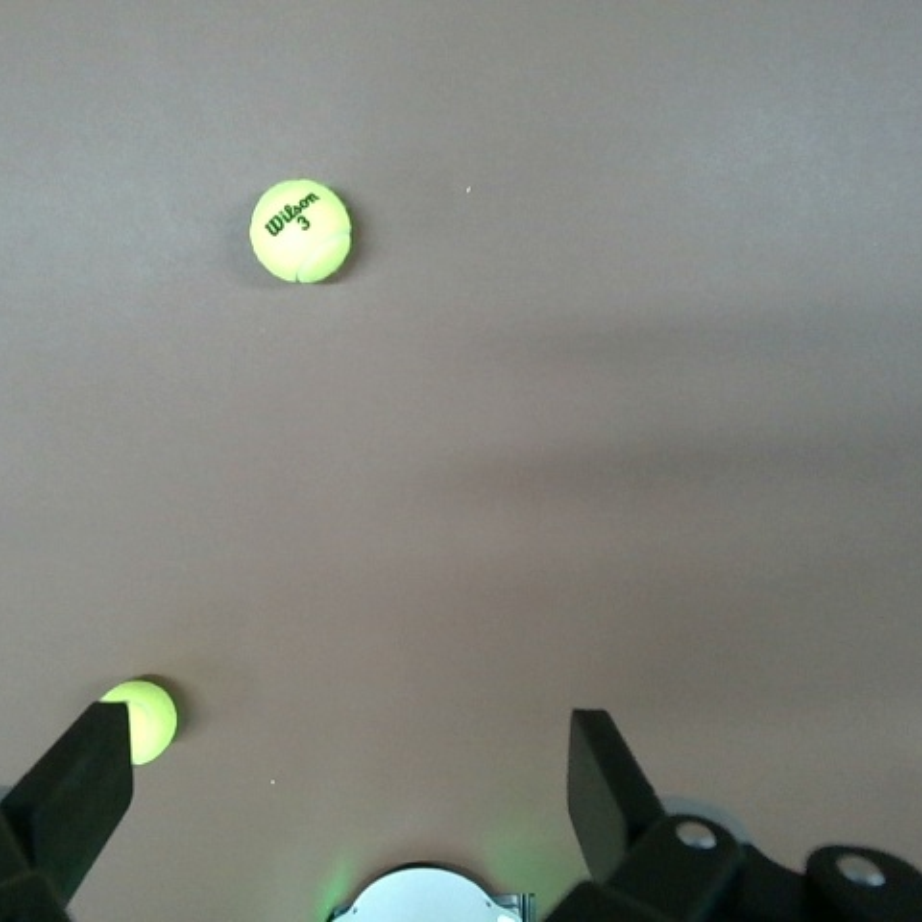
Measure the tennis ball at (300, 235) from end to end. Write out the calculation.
Physical size: about 6.6 cm
Opposite edges: (300, 179), (300, 281)
Apparent size = 281 - 179 = 102 px
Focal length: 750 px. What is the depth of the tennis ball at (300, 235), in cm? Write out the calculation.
Depth = focal length * physical size / apparent size = 750 * 6.6 / 102 = 48.5 cm
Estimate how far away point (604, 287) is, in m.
0.56
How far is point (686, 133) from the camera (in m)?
0.53
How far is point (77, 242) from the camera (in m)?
0.55
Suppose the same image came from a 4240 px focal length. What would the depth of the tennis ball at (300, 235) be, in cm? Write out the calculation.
Depth = focal length * physical size / apparent size = 4240 * 6.6 / 102 = 274.4 cm
